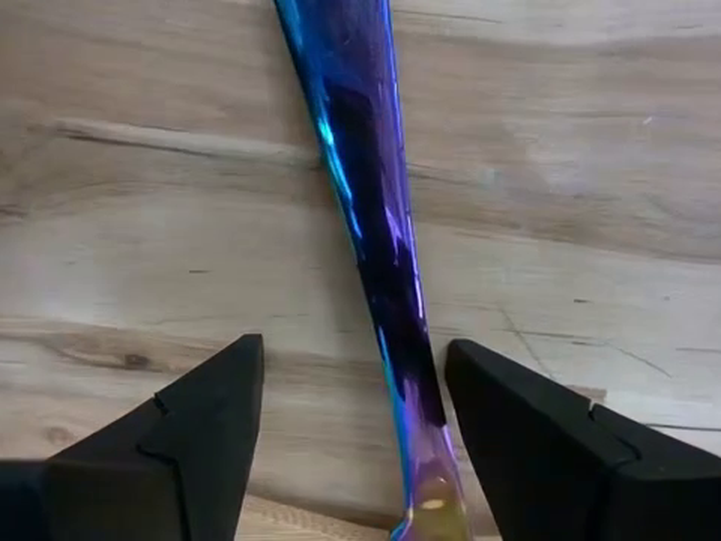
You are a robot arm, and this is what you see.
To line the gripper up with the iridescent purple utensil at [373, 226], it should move 0.2 centimetres right and 3.1 centimetres up.
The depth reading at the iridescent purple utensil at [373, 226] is 9.9 centimetres.
